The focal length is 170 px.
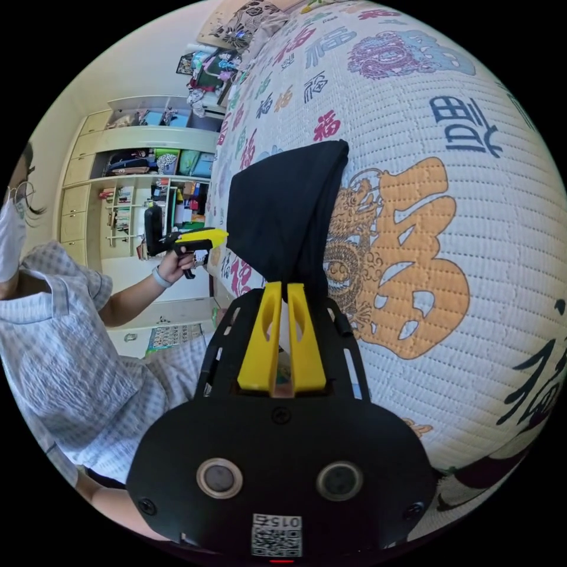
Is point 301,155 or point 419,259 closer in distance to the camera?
point 419,259

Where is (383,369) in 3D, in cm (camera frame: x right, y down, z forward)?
(9.3, 7.4, 12.5)

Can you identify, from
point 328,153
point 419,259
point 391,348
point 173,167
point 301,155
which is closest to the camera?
point 419,259

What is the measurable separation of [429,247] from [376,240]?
4.7 cm

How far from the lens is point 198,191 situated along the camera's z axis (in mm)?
2067

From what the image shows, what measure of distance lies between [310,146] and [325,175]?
0.058 meters

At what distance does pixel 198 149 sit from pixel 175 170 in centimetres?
47.5

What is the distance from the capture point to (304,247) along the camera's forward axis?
192mm

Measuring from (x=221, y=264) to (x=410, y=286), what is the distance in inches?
22.28

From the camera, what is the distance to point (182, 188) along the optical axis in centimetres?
207.9

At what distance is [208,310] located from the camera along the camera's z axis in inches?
103.00

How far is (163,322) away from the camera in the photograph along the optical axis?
2.098 metres

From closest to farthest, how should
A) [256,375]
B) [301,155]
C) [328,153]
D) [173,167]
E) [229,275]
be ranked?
[256,375] < [328,153] < [301,155] < [229,275] < [173,167]

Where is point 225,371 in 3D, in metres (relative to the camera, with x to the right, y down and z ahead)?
(-0.024, 0.035, 0.063)

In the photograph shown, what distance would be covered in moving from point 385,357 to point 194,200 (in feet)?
10.014

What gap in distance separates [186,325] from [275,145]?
8.086ft

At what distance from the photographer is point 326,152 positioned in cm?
14.3

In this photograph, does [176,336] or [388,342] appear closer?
[388,342]

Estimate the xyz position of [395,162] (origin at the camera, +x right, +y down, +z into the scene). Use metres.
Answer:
(0.097, -0.107, 0.098)

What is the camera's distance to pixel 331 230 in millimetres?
170

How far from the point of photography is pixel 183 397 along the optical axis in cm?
32.5

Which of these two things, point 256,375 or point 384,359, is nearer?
point 256,375

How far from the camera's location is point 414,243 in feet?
0.331
